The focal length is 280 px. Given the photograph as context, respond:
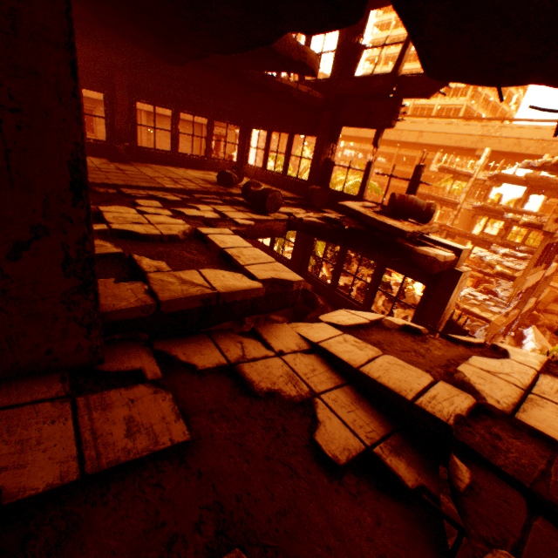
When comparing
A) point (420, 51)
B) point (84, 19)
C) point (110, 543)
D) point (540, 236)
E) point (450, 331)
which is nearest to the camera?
point (110, 543)

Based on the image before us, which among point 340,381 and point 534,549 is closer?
point 534,549

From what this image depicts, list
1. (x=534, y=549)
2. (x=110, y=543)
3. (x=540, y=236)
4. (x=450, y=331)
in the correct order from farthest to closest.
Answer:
(x=540, y=236), (x=450, y=331), (x=534, y=549), (x=110, y=543)

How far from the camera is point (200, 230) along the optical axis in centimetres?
417

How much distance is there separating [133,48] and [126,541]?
792 cm

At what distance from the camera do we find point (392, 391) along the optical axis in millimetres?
2469

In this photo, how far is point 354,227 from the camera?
6070 millimetres

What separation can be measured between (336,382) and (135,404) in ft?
5.75

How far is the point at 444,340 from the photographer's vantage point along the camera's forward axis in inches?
144

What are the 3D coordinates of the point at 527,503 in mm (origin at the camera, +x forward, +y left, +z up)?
(1826, -1624, -1469)

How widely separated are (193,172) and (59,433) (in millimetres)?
10439

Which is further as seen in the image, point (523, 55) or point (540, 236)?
point (540, 236)

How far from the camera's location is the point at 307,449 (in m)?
1.95

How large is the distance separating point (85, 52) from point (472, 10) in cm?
897

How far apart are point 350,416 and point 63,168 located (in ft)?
8.36

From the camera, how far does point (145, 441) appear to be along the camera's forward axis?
157 centimetres

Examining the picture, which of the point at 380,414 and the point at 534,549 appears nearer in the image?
the point at 534,549

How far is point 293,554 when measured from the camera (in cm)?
135

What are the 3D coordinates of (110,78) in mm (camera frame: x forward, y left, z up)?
(8703, 5263, 6269)

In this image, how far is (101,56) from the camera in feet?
23.7

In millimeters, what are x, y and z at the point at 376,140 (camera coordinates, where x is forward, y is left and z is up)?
(7469, -2602, 3699)

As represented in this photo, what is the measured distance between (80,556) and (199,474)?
56cm

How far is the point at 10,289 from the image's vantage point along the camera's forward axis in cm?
149
